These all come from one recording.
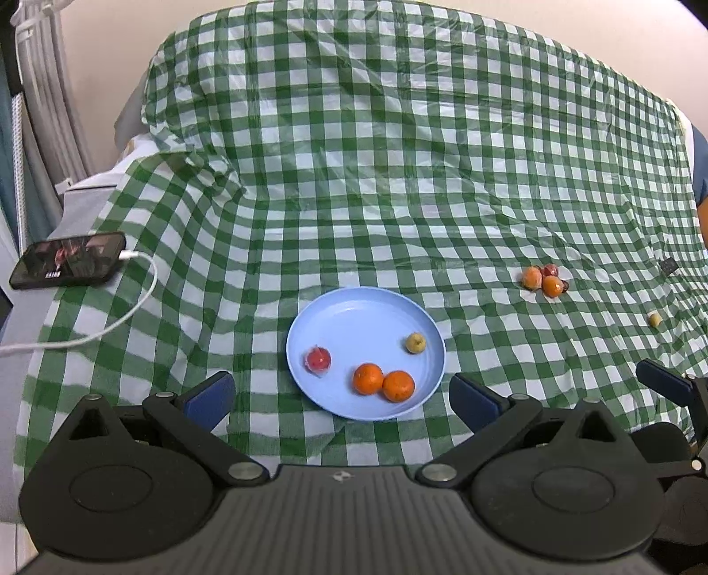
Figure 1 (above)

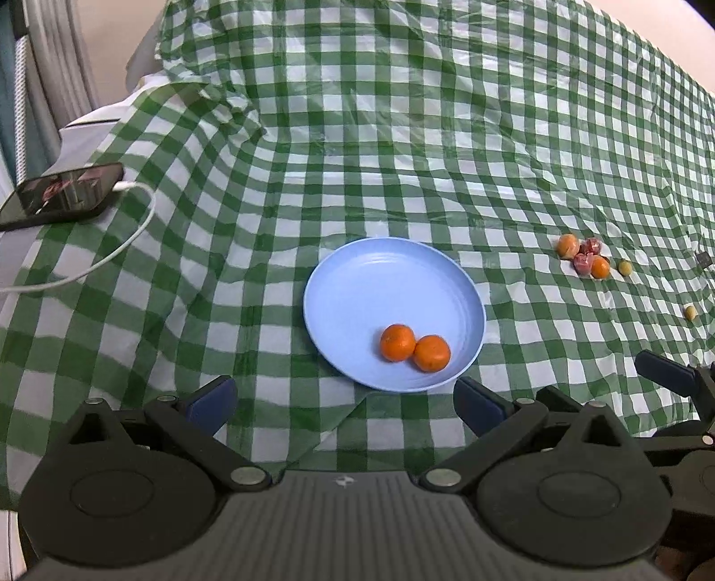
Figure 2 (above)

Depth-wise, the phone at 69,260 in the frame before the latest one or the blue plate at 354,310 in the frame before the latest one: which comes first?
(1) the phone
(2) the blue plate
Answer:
1
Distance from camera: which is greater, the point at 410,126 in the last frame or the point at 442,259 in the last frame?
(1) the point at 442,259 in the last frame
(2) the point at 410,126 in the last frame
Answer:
2
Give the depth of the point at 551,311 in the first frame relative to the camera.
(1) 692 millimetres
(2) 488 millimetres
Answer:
2
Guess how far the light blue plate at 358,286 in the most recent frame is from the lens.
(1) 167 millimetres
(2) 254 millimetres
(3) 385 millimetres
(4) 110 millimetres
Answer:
3
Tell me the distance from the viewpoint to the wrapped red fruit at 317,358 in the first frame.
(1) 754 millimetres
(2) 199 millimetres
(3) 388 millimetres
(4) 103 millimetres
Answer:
3
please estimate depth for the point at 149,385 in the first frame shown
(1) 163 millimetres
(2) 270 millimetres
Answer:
2
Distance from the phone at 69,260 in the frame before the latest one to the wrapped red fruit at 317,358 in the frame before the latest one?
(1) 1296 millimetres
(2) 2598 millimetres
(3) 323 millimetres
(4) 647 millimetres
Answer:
3
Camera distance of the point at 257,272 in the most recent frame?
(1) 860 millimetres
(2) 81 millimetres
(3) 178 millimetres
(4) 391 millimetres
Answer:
4
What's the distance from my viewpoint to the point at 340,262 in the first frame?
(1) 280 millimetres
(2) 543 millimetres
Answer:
2
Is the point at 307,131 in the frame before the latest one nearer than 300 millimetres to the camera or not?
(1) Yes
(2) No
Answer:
2
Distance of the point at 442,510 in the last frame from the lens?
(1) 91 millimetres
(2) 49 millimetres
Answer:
2
